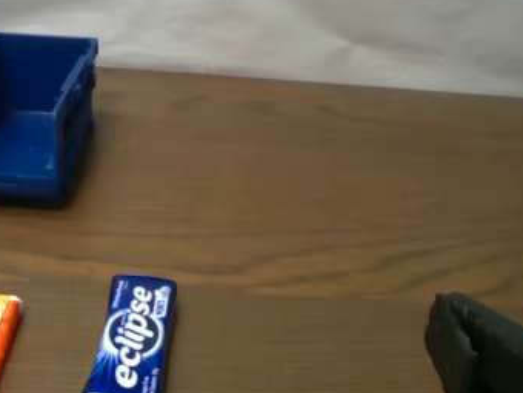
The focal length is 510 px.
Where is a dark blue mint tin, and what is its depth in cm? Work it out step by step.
Position in the image: (125, 382)
Edges: (100, 341), (168, 350)
Apparent size = sqrt((168 - 100)^2 + (350 - 341)^2) = 69 px
Real size ≈ 3.5 cm
Distance from the camera = focal length * real size / apparent size = 510 * 3.5 / 69 = 25.9 cm
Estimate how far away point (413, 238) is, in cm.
38.4
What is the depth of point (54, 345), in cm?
27.7
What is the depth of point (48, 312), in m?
0.296
